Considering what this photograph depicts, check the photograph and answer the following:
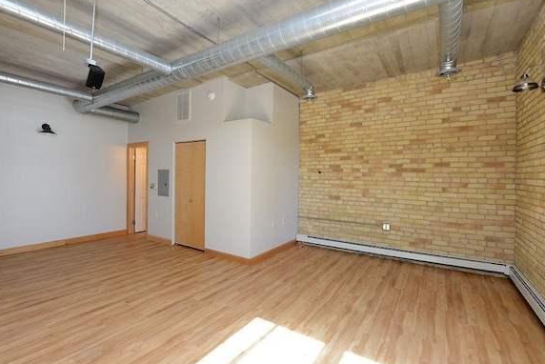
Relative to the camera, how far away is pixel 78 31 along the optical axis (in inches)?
98.3

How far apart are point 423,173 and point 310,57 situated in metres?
2.86

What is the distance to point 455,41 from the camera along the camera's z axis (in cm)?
294

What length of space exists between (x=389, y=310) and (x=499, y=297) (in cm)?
157

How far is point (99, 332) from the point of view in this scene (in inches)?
93.3

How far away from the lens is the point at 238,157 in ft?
14.6

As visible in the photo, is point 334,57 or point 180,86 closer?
point 334,57

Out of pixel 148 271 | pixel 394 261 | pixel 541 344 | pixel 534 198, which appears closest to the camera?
pixel 541 344

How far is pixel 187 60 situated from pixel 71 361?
3402mm

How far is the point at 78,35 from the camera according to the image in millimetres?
2515

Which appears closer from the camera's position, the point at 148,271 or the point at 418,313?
the point at 418,313

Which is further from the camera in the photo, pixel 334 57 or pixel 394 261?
pixel 394 261

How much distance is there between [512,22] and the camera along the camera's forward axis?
3.11 metres

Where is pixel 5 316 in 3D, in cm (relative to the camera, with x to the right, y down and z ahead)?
(-290, 146, 256)

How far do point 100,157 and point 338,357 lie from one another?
6.48 metres

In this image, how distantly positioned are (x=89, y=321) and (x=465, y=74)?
6.28 meters

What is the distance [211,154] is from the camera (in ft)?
15.7

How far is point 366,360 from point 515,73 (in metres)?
4.57

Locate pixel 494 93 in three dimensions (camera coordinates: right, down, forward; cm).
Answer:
(348, -139, 399)

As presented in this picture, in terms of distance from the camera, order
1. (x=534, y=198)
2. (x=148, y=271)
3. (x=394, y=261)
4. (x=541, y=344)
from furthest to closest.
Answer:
(x=394, y=261) > (x=148, y=271) > (x=534, y=198) > (x=541, y=344)

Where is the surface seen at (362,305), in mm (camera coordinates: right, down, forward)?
(1086, 1501, 3061)

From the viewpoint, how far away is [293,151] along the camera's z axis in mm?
5700

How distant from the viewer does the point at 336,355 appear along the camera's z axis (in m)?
2.18
